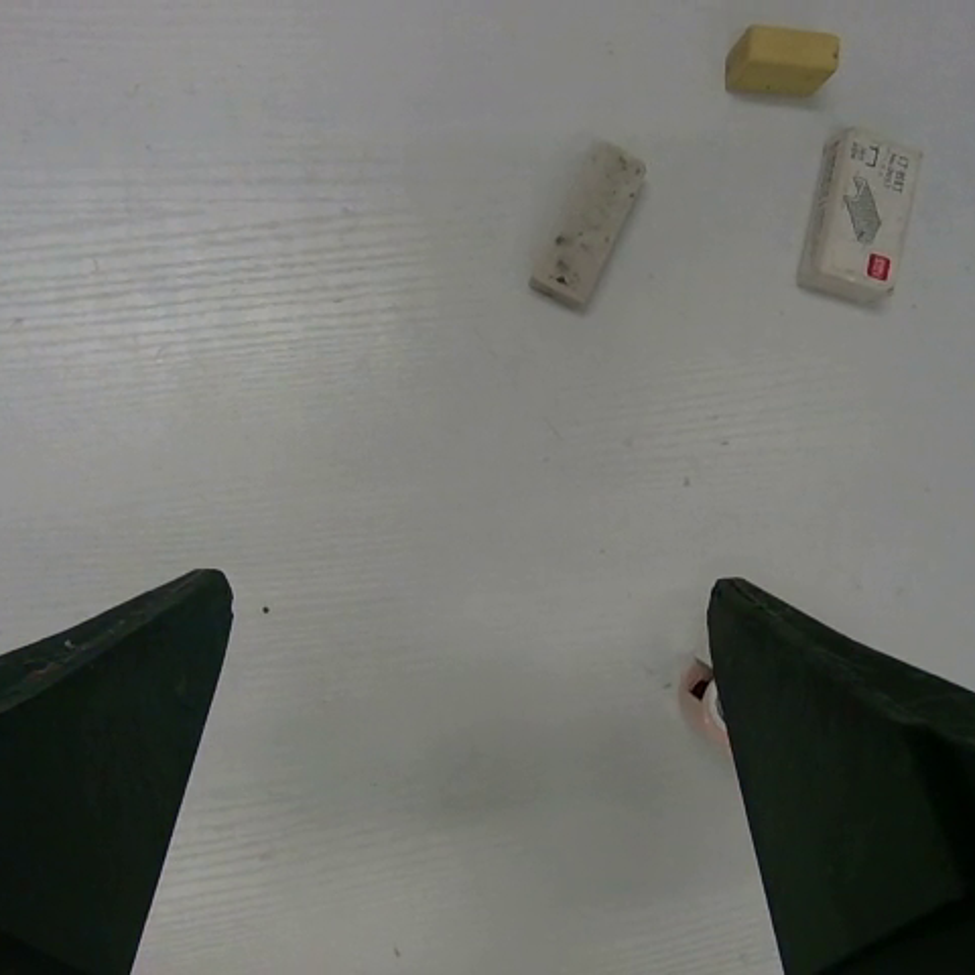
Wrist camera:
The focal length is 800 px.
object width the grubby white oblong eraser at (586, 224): 0.02 m.
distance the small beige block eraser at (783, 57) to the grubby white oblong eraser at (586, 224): 0.09 m.
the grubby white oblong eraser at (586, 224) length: 0.06 m.
